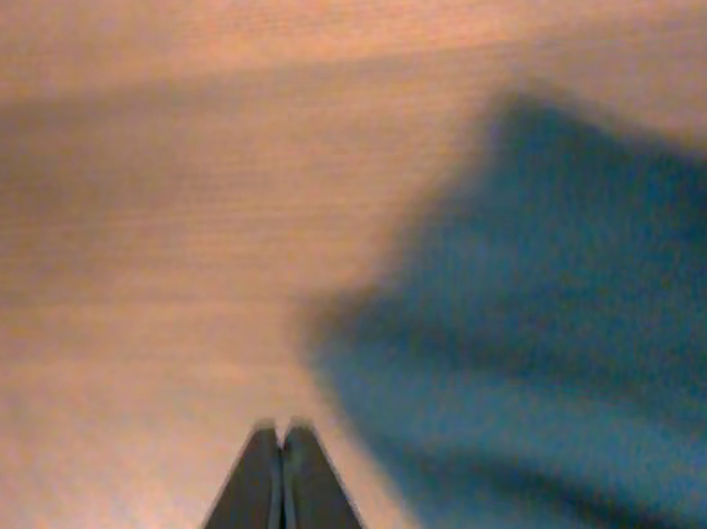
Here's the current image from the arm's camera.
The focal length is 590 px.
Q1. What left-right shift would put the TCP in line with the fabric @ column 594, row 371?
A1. Right 8.9 centimetres

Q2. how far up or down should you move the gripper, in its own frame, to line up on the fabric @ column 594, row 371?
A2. Down 3.4 centimetres

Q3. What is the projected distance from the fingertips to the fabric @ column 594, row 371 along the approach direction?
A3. 6.5 centimetres

